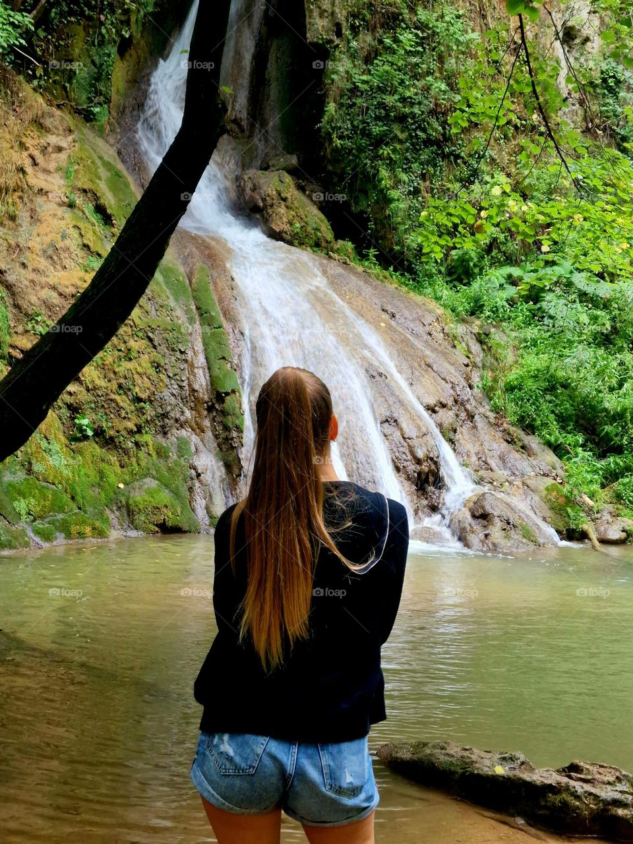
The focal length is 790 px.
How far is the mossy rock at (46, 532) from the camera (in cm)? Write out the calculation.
Edge pixels: (32, 532), (57, 532)
Actual size ≈ 28.2 cm
Size in pixels = 57 - 32 = 25 px
Distance = focal length * actual size / size in pixels = 790 * 28.2 / 25 = 891.1 cm
